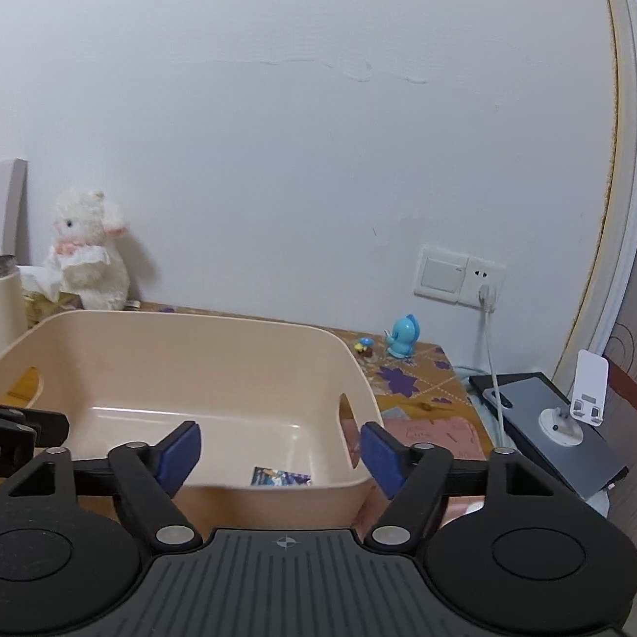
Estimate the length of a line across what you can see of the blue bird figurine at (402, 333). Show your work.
True size ≈ 7.4 cm
Edge pixels: (393, 356), (411, 314)
Size in pixels = √((411 − 393)² + (356 − 314)²) = 46 px
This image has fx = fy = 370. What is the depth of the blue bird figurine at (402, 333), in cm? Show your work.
Depth = focal length × true size / size in pixels = 370 × 7.4 / 46 = 59.5 cm
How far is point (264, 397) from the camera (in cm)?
37.5
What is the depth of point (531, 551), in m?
0.045
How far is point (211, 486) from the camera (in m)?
0.166
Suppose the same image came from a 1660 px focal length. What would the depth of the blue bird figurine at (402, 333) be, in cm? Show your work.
Depth = focal length × true size / size in pixels = 1660 × 7.4 / 46 = 267.0 cm
